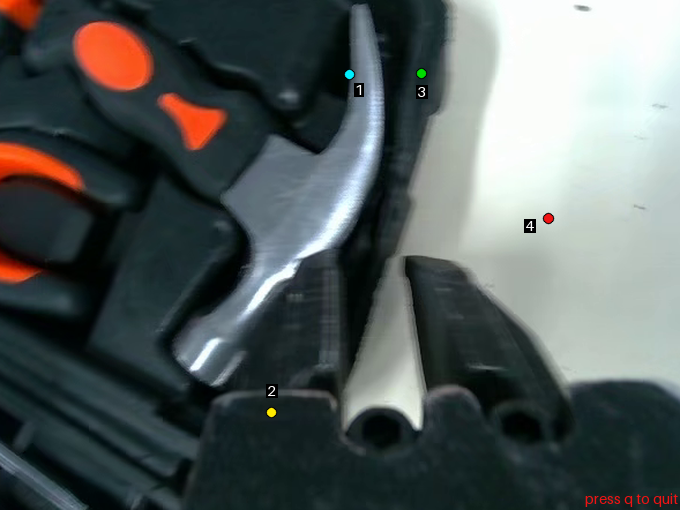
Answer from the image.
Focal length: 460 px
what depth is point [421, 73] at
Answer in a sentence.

Along the camera's viewing axis, point [421, 73] is 0.126 m out.

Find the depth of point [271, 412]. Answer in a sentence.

In this image, the depth of point [271, 412] is roughly 0.062 m.

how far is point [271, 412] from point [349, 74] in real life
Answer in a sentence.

A string stretched from point [349, 74] to point [271, 412] would measure 0.104 m.

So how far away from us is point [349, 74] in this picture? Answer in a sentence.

By my estimate, point [349, 74] is 0.133 m from the camera.

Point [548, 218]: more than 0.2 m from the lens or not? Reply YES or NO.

NO.

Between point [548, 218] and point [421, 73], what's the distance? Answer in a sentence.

The actual distance between point [548, 218] and point [421, 73] is close to 0.053 m.

